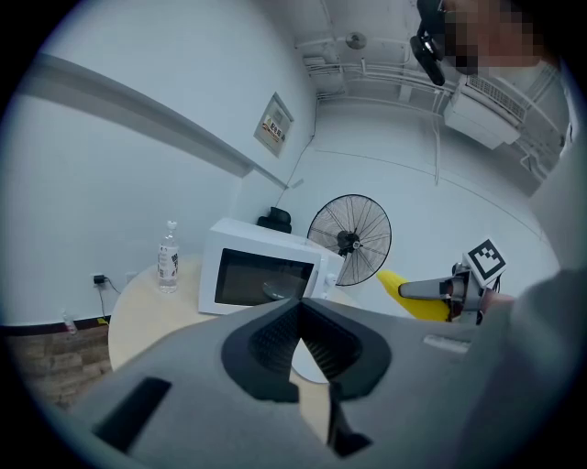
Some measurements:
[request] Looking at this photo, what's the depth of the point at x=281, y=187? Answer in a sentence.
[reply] It's roughly 1.72 m from the lens.
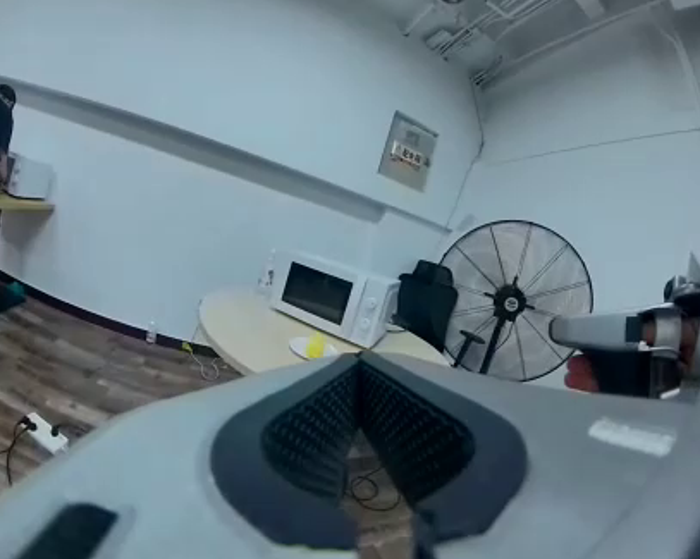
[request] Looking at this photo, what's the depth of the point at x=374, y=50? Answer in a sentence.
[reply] It's roughly 1.55 m from the lens.
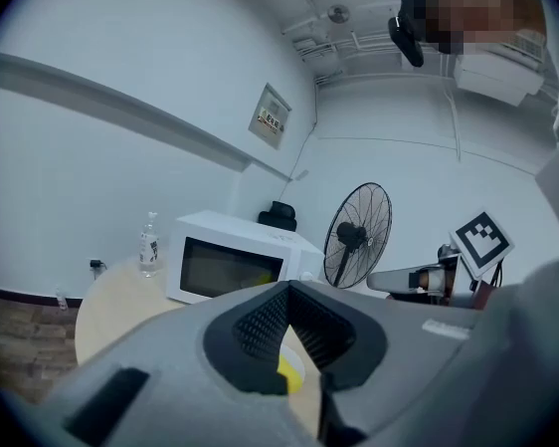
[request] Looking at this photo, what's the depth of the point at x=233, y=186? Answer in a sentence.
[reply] It's roughly 1.39 m from the lens.
